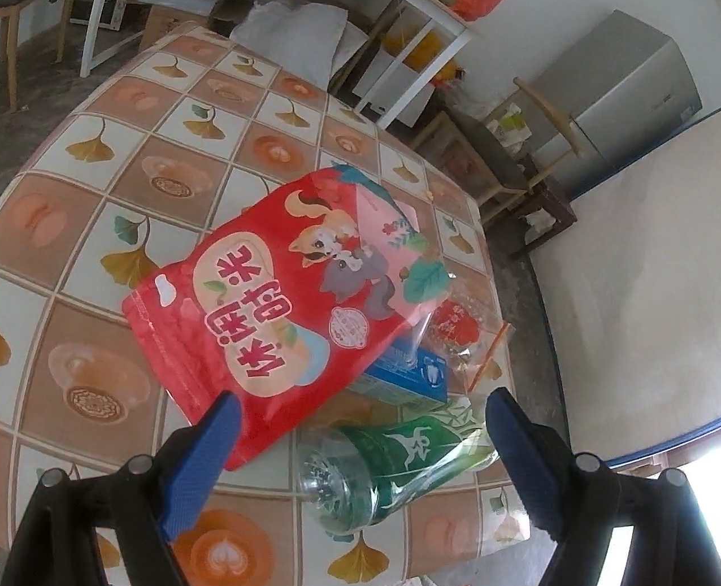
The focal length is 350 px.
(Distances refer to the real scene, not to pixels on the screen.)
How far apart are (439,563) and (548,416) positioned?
4.516ft

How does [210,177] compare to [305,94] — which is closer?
[210,177]

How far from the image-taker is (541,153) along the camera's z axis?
1.698 m

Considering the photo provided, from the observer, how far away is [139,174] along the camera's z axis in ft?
0.849

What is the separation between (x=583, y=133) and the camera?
152.0 cm

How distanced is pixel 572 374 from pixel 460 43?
59.66 inches

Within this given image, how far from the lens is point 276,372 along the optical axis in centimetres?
20.9

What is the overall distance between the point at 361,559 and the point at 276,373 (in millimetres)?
159

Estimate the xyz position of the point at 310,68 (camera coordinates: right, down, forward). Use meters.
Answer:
(-0.219, -0.976, 1.268)

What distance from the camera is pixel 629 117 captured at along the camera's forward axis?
1362mm

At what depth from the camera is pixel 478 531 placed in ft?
0.895

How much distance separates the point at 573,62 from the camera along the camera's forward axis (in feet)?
5.046

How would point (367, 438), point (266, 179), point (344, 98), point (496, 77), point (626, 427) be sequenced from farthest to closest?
point (496, 77) → point (344, 98) → point (626, 427) → point (266, 179) → point (367, 438)

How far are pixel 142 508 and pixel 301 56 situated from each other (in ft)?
5.177

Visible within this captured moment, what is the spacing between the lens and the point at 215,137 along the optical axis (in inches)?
13.32

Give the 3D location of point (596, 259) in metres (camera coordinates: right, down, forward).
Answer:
(1.268, -0.189, 1.547)

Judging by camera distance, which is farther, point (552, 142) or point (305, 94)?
point (552, 142)
